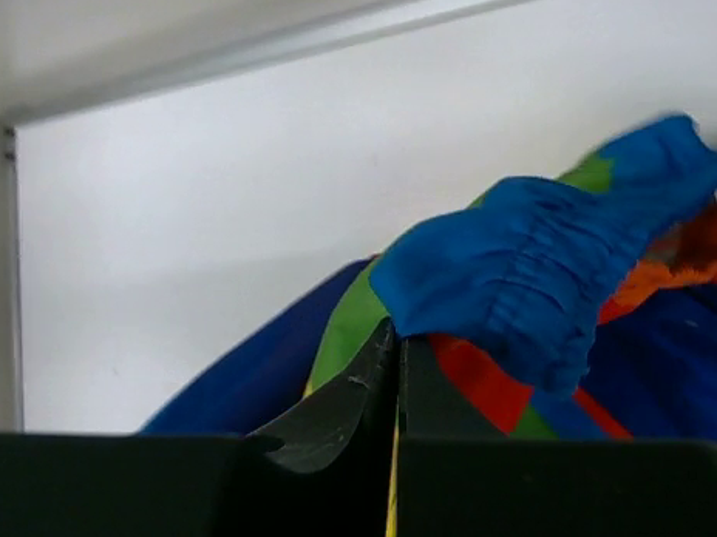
Pixel (363, 423) sits 8.6 cm from the camera.
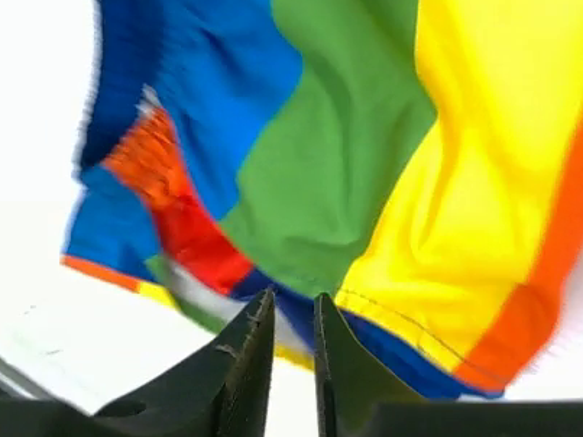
Pixel (240, 363) sits 9.6 cm from the camera.
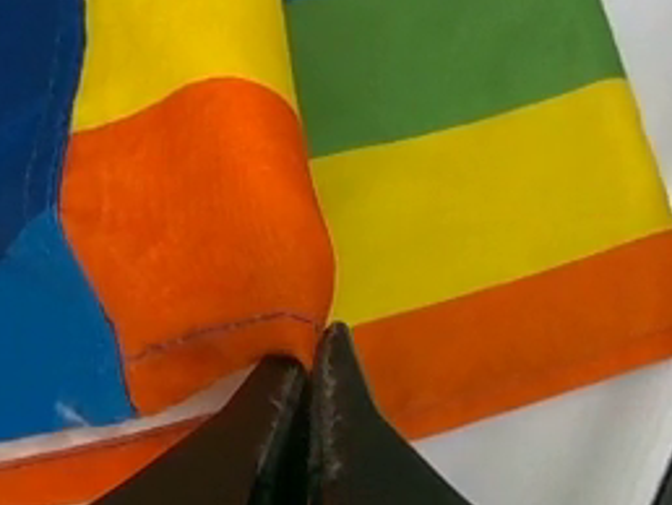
Pixel (639, 175) sits 41.8 cm from the camera.
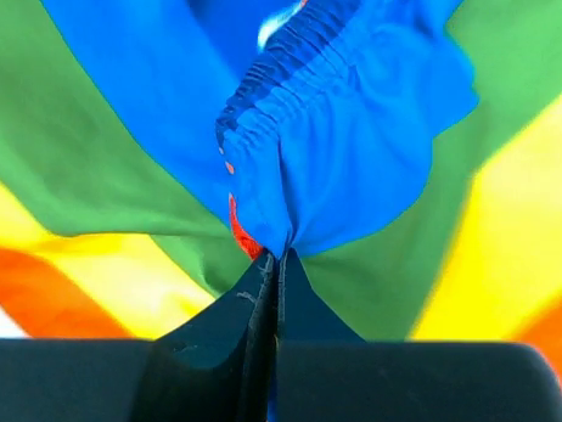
Pixel (7, 20) sits 23.9 cm from the camera.
